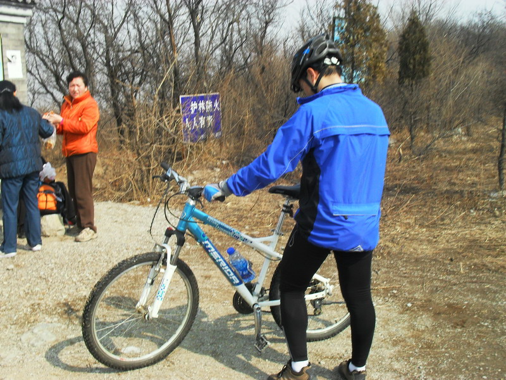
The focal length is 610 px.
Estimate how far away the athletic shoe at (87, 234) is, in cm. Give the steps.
Edges: (74, 239), (96, 232)
Actual size across the view ≈ 22.8 cm
Size in pixels = √((96 − 74)² + (239 − 232)²) = 23 px
Depth = focal length × actual size ÷ size in pixels = 610 × 22.8 ÷ 23 = 604.7 cm
